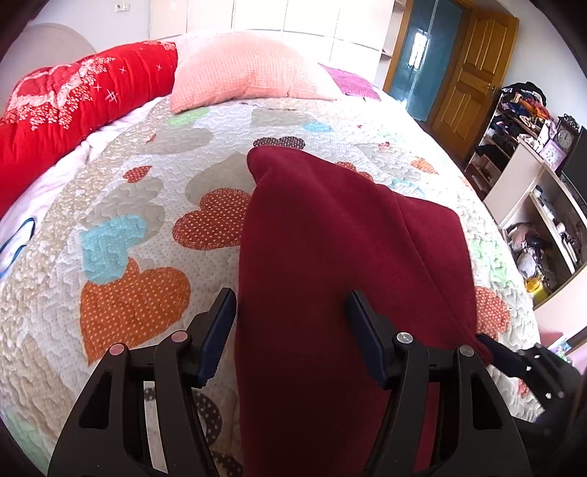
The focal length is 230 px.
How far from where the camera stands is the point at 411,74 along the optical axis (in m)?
2.045

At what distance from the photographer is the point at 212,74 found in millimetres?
349

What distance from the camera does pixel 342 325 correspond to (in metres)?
0.112

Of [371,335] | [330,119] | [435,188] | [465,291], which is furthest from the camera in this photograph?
[330,119]

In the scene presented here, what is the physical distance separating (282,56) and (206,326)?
547mm

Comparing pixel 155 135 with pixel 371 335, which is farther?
pixel 155 135

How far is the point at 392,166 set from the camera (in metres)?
0.334

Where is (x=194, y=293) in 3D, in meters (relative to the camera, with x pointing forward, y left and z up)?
(0.162, 0.074, -0.041)

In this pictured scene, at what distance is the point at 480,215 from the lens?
29.3cm

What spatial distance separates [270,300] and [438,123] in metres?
3.247

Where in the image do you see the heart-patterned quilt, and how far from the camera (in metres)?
(121, 228), 0.196 metres

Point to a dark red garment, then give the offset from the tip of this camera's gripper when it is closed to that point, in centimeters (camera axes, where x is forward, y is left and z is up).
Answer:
(330, 264), offset (0.0, -2.4, 2.1)

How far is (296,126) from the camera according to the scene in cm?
37.4

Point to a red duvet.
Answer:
(73, 99)

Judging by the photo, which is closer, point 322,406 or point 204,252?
point 322,406

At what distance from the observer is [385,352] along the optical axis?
70 mm

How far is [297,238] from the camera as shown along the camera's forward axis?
0.453 ft

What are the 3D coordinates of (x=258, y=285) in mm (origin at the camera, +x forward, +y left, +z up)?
(123, 17, -25)

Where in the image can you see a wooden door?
[470, 70]

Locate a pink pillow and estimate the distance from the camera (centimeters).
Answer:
(250, 73), 38.1 centimeters

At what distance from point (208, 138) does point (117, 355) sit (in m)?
0.350

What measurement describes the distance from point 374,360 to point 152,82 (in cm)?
69.8
